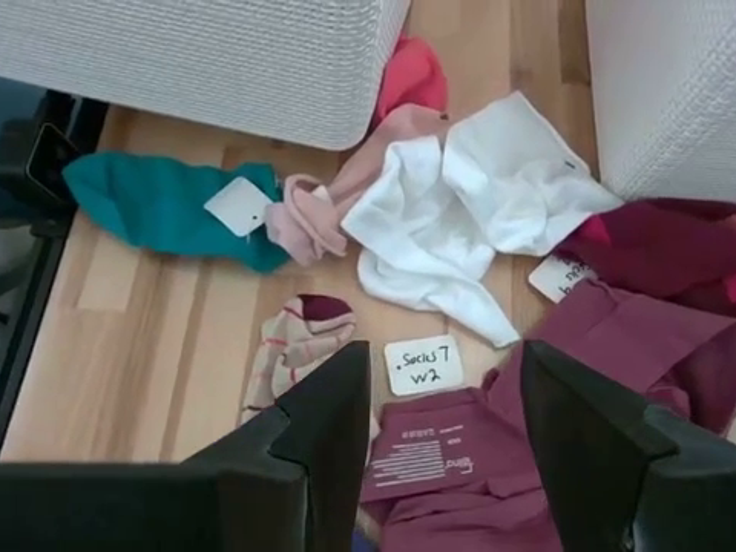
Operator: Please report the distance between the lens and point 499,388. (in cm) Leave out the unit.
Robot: 30.1
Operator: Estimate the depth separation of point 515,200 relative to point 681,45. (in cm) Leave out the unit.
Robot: 8.2
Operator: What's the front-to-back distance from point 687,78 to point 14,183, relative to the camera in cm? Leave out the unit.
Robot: 8.2
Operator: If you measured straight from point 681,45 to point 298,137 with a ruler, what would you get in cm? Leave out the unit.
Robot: 22.8
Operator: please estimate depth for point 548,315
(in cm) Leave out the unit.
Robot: 33.6
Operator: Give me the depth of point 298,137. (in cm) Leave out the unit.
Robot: 32.9
